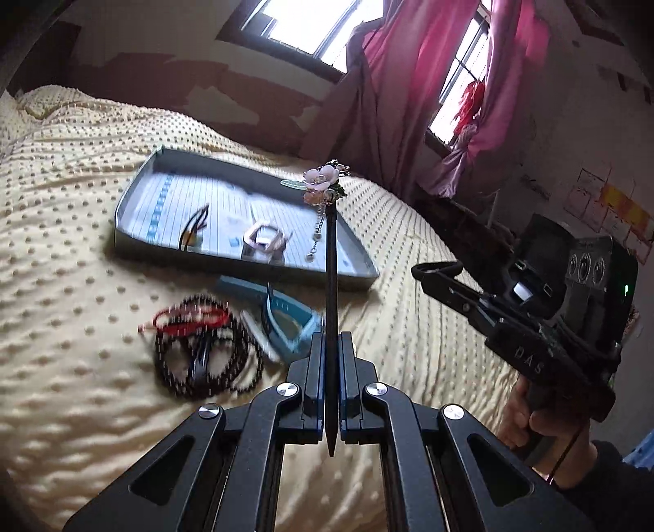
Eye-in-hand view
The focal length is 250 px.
In camera coordinates, the black hair stick located at (332,282) has a depth of 13.0 centimeters.
The distance between the lens and the grey tray located at (131,197) is 21.8 centimeters.
The camera is separated from point (174,278) by 19.7 centimeters.
